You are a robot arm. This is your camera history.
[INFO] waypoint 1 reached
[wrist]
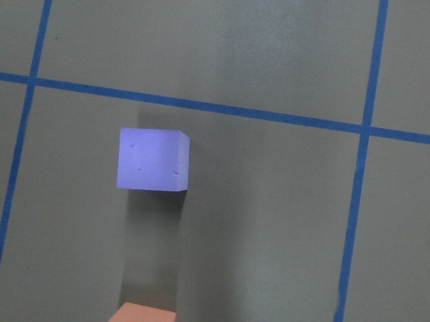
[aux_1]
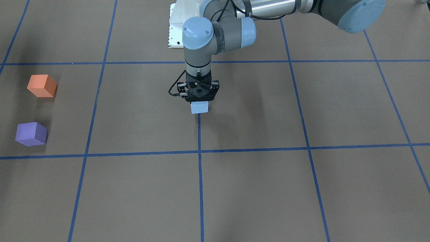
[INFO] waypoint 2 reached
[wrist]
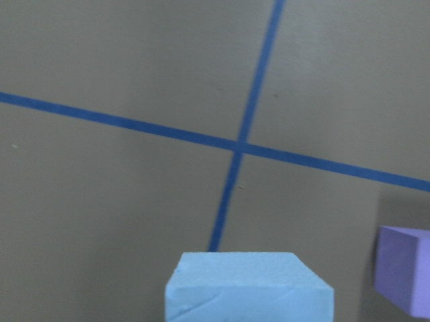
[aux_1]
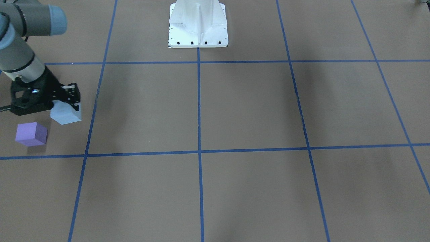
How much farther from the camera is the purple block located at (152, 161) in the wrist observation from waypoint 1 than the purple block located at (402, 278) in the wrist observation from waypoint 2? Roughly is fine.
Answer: 0.06 m
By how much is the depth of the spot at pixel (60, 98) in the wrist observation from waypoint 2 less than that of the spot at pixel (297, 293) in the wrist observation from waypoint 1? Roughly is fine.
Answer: 0.05 m
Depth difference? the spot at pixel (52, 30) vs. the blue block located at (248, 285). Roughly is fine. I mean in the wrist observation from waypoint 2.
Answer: 0.19 m
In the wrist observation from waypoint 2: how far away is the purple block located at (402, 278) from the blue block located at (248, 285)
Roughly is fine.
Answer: 0.20 m
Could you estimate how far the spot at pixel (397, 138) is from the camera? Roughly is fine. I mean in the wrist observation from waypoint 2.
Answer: 0.29 m
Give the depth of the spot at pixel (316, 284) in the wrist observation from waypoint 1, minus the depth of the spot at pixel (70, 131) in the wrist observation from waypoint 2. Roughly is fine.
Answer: 0.05 m
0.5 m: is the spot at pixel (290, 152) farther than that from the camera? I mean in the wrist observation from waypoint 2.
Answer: No
